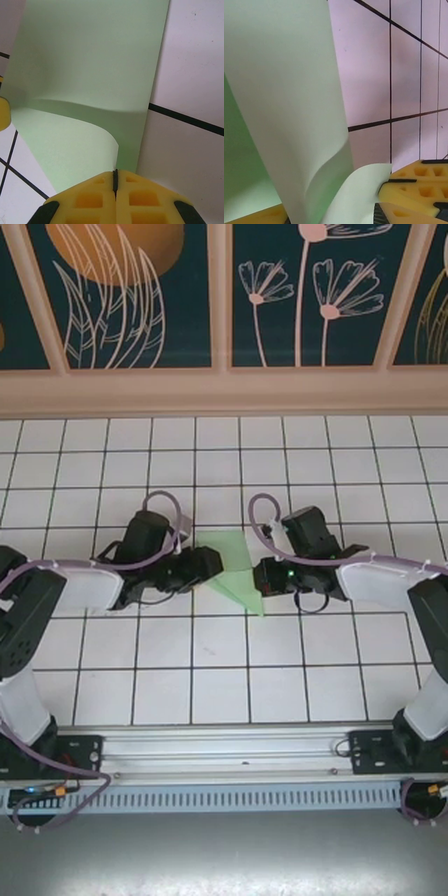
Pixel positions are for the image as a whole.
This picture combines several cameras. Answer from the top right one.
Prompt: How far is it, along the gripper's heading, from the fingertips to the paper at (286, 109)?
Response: 45mm ahead.

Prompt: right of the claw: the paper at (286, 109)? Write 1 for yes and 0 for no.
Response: 0

